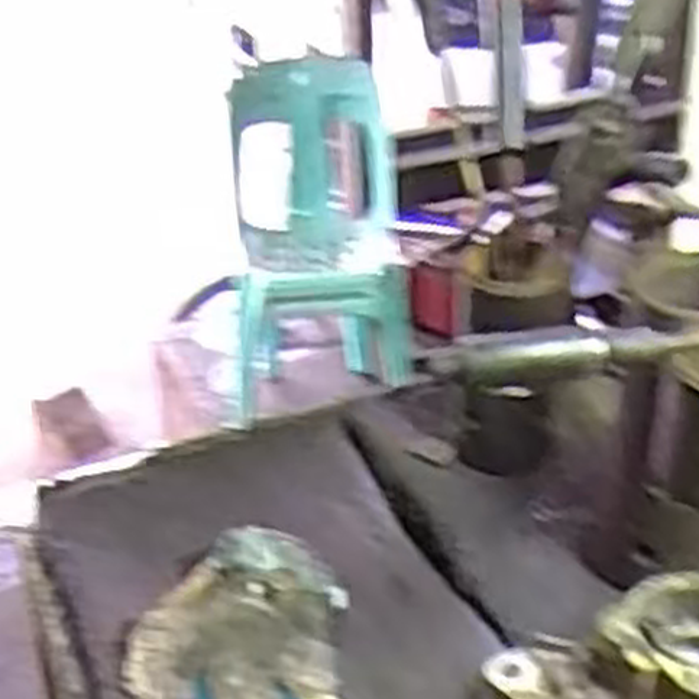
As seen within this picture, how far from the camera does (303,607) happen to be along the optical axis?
0.814m

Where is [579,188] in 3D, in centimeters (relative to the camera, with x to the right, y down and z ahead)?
(16.5, -11.4, 85.2)

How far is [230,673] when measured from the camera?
0.754 metres

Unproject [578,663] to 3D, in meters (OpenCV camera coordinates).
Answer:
(0.141, 0.194, 0.702)

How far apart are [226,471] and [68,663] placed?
222 mm

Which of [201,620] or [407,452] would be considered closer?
[201,620]

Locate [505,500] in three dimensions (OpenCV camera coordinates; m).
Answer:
(0.126, 0.122, 0.928)

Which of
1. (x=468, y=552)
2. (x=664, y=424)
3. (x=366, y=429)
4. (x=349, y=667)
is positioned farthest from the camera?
(x=366, y=429)

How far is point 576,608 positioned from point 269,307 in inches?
79.82

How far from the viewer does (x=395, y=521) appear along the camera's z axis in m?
0.936

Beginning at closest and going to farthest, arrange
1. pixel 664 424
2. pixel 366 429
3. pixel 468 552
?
1. pixel 664 424
2. pixel 468 552
3. pixel 366 429

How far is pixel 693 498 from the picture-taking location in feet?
2.224

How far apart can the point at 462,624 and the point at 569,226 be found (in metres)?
0.318

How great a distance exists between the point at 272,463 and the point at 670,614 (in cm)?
39.3

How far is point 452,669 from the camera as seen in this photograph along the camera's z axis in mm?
767

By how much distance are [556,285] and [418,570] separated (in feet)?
0.785

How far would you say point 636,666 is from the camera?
2.123 ft

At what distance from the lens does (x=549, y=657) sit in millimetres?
717

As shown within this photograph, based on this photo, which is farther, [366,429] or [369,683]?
[366,429]

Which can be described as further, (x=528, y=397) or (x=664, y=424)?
(x=528, y=397)

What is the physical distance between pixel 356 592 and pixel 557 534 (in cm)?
16.3

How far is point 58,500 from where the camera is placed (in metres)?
0.921

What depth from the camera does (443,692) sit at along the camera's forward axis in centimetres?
75.1
